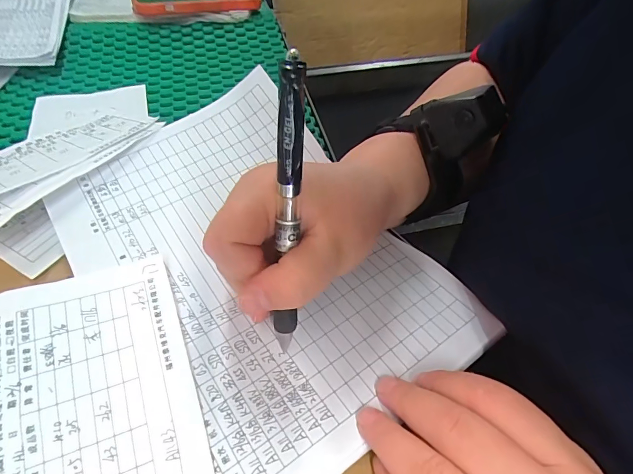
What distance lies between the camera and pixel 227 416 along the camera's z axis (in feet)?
0.58

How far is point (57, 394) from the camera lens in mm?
166

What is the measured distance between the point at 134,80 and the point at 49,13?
190 mm

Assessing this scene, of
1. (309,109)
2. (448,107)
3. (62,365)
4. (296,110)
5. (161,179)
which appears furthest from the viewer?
(309,109)

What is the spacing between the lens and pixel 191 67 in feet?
1.40

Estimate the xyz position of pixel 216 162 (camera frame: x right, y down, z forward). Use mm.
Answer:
(-75, -56, 279)

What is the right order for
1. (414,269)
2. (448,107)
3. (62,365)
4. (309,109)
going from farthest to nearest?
(309,109) → (414,269) → (448,107) → (62,365)

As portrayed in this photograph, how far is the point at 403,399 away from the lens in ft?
0.56

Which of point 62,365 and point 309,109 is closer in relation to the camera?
point 62,365

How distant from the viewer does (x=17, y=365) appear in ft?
0.55

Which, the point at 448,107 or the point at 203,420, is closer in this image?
the point at 203,420

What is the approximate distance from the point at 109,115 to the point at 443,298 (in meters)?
0.33

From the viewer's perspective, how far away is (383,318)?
0.710 feet

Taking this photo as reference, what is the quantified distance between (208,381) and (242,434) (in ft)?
0.10

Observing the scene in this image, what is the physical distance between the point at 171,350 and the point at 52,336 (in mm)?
57

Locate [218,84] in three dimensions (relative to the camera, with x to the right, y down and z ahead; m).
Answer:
(-0.107, -0.165, 0.405)

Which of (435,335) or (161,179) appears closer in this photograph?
(435,335)

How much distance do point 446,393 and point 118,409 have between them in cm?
14.6

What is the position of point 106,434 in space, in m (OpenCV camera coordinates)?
(-0.093, 0.088, 0.163)

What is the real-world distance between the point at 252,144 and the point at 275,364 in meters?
0.17

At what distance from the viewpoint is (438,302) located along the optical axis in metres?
0.23

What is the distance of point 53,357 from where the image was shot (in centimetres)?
17.3

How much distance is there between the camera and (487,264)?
0.779ft
